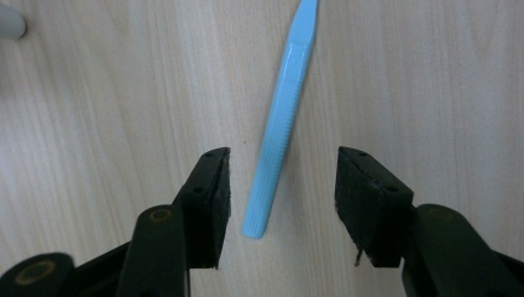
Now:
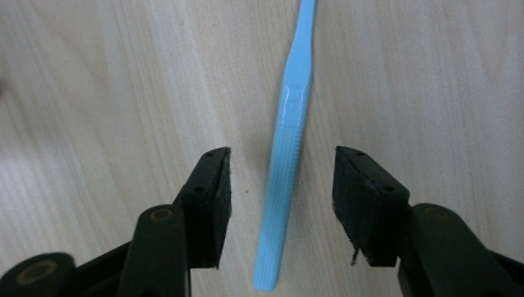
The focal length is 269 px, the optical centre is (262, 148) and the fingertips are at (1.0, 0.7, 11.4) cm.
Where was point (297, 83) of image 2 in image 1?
[300, 40]
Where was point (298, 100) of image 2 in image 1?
[299, 56]
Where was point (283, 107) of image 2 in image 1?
[286, 61]
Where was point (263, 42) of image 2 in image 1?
[273, 2]
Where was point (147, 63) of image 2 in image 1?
[165, 15]
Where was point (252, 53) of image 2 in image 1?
[262, 12]
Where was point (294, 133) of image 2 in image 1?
[294, 86]
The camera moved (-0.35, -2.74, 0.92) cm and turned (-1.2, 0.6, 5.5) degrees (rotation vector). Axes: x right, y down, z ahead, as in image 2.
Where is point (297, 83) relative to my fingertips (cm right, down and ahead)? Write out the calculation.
Match in image 1: (300, 40)
Lens distortion: small
Without the rotation = (300, 40) rotated by (1.2, -0.6, -5.5) degrees = (287, 30)
Shift in y = 30 - 83 = -53 px
Pixels from centre = 30 - 148 = -118 px
Depth = (focal length * move down - pixels from centre * move ahead) / shift = (269 * (-2.74) - (-118) * 0.92) / (-53) = (-737.06 - (-108.56)) / (-53) = -628.5 / (-53) = 11.9 cm
Right of the camera = (x - centre x) * depth / focal length = (297 - 262) * 11.9 / 269 = 1.5 cm
Down from the camera = (y - centre y) * depth / focal length = (83 - 148) * 11.9 / 269 = -2.9 cm
From the fingertips = (right, down, depth) - fingertips = (1.5, -2.9, 11.9) - (1.0, 0.7, 11.4) = (0.5, -3.6, 0.5) cm
Is that point where the fingertips would close? no
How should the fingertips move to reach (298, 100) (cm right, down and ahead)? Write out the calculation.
Match in image 1: (299, 56)
Lens distortion: small
Without the rotation = (299, 56) rotated by (1.2, -0.6, -5.5) degrees = (287, 47)
Shift in y = 47 - 100 = -53 px
Pixels from centre = 47 - 148 = -101 px
Depth = (focal length * move down - pixels from centre * move ahead) / shift = (269 * (-2.74) - (-101) * 0.92) / (-53) = (-737.06 - (-92.92)) / (-53) = -644.14 / (-53) = 12.2 cm
Right of the camera = (x - centre x) * depth / focal length = (298 - 262) * 12.2 / 269 = 1.6 cm
Down from the camera = (y - centre y) * depth / focal length = (100 - 148) * 12.2 / 269 = -2.2 cm
From the fingertips = (right, down, depth) - fingertips = (1.6, -2.2, 12.2) - (1.0, 0.7, 11.4) = (0.6, -2.9, 0.8) cm
Is that point where the fingertips would close? no
